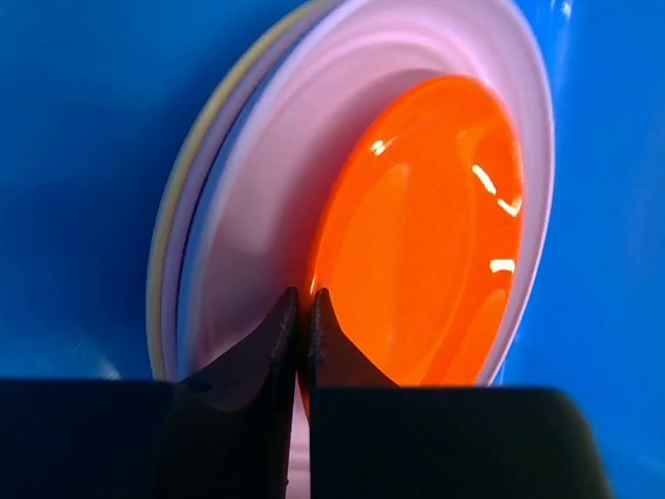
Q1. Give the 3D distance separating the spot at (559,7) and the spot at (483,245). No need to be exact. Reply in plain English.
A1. Best guess: 0.16 m.

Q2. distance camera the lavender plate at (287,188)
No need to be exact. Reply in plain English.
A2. I'd estimate 0.15 m.

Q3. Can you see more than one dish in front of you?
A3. Yes, several dishes are nested together.

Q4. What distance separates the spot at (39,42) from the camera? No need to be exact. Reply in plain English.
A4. That's 0.11 m.

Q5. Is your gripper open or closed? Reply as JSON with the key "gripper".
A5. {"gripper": "closed"}

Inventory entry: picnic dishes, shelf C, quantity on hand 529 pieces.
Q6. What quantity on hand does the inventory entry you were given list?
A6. 529 pieces

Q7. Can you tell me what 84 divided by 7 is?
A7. 12

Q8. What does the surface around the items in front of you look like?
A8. A smooth, shiny blue surface

